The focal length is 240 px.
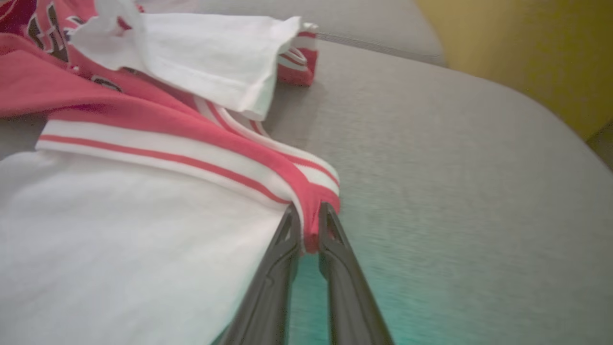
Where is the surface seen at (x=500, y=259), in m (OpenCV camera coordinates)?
(0.107, 0.037, 0.127)

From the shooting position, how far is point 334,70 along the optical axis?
0.761 ft

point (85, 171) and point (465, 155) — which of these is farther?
point (465, 155)

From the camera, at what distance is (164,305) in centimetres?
9.1

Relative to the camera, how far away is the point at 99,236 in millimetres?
103

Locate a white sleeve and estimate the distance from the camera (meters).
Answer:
(119, 249), 0.101 meters

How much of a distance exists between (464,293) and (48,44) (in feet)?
0.976

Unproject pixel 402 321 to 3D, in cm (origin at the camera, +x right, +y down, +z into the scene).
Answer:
(4.2, 5.7, 10.3)

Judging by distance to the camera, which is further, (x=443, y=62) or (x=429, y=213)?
(x=443, y=62)

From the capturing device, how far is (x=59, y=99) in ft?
0.394

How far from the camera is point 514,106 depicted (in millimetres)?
263

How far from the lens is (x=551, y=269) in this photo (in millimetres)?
128

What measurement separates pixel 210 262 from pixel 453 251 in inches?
4.83

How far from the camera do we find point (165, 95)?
0.131 m

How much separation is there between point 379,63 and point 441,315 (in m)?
0.262

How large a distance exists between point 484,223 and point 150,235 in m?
0.180

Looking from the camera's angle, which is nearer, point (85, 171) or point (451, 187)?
point (85, 171)

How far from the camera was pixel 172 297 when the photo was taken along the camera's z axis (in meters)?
0.093
